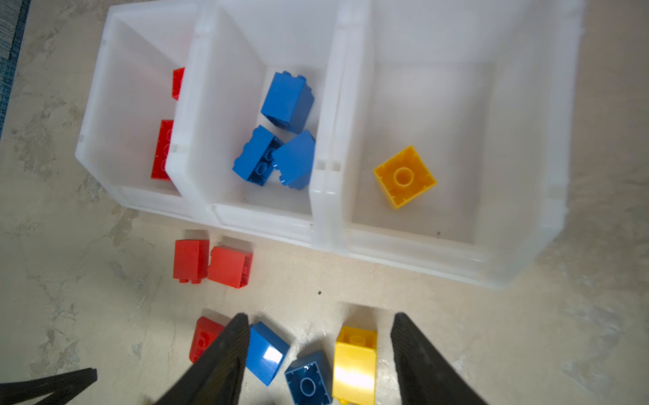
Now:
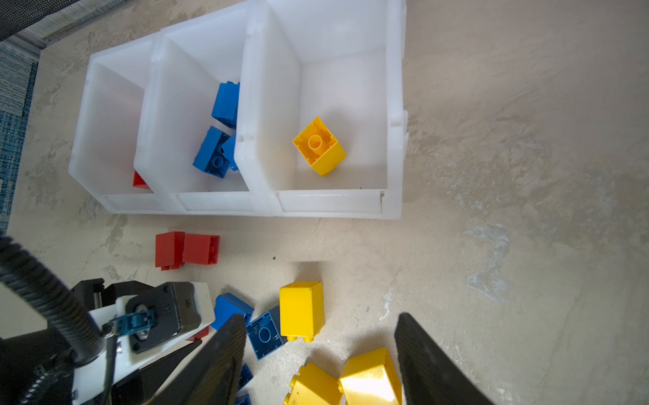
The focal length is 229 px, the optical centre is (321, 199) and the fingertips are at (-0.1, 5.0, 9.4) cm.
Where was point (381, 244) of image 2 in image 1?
[456, 302]
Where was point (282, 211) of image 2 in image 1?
[348, 252]
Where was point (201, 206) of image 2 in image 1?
[241, 224]
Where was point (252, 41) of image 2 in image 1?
[344, 33]
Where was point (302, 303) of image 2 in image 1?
[363, 366]
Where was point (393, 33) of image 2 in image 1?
[564, 66]
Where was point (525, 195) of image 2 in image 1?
[647, 281]
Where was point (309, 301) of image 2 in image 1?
[372, 366]
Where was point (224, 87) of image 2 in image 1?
[280, 78]
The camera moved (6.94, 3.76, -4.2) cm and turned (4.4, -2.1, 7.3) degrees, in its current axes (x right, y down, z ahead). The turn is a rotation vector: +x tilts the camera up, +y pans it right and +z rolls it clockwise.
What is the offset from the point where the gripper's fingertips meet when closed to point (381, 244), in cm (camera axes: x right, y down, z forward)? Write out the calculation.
Match in image 1: (456, 302)
Lens distortion: small
With the camera's turn undone = (456, 302) rotated by (-4.4, 2.1, -7.3) degrees = (487, 307)
Shift in x = 487 − 381 = 106 px
Pixels from centre = 487 − 321 = 166 px
Depth = (focal length × move right − pixels from centre × move ahead) ÷ shift = (229 × 6.94 − 166 × (-4.2)) ÷ 106 = (1589.26 − (-697.2)) ÷ 106 = 2286.46 ÷ 106 = 21.6 cm
Right of the camera ≈ 5.7 cm
Down from the camera ≈ 4.0 cm
From the fingertips = (right, down, depth) − fingertips = (5.7, 4.0, 21.6) − (-0.1, 5.0, 9.4) = (5.8, -1.0, 12.2) cm
Between the fingers? no
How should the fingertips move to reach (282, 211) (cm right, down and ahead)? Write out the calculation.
Match in image 1: (348, 252)
Lens distortion: small
With the camera's turn undone = (348, 252) rotated by (-4.4, 2.1, -7.3) degrees = (365, 267)
Shift in x = 365 − 282 = 83 px
Pixels from centre = 365 − 321 = 44 px
Depth = (focal length × move right − pixels from centre × move ahead) ÷ shift = (229 × 6.94 − 44 × (-4.2)) ÷ 83 = (1589.26 − (-184.8)) ÷ 83 = 1774.06 ÷ 83 = 21.4 cm
Right of the camera = (x − centre x) × depth ÷ focal length = (282 − 321) × 21.4 ÷ 229 = -3.6 cm
Down from the camera = (y − centre y) × depth ÷ focal length = (211 − 199) × 21.4 ÷ 229 = 1.1 cm
From the fingertips = (right, down, depth) − fingertips = (-3.6, 1.1, 21.4) − (-0.1, 5.0, 9.4) = (-3.5, -3.9, 12.0) cm
Between the fingers? no
